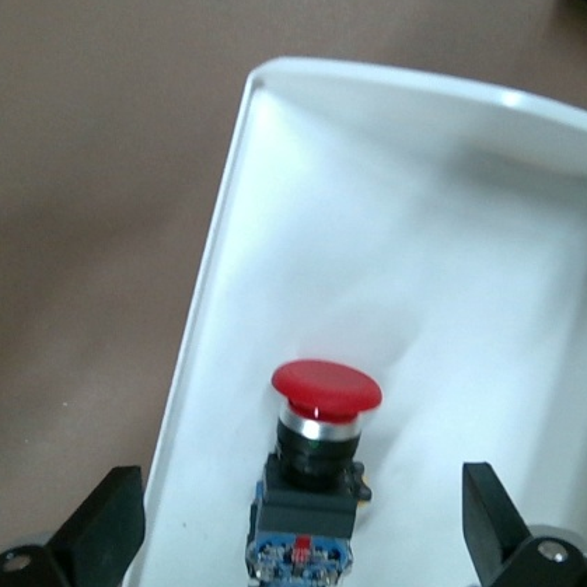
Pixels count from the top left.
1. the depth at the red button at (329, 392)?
Around 17.9 cm.
